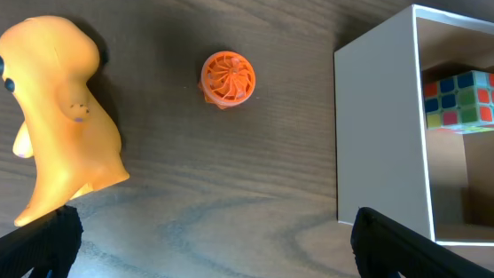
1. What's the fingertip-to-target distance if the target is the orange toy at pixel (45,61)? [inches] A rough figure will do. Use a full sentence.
The orange toy at pixel (45,61) lies roughly 7 in from the fingertips.
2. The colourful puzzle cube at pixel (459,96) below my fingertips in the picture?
No.
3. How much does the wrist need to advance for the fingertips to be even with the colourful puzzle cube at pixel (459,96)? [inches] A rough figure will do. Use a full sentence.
The fingertips would come level with the colourful puzzle cube at pixel (459,96) after a forward move of 9 in.
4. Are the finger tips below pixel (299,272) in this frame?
No.
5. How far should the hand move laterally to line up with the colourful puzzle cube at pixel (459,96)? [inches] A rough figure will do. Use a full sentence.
The off-center distance of the colourful puzzle cube at pixel (459,96) from the gripper centerline is 11 in to the right.
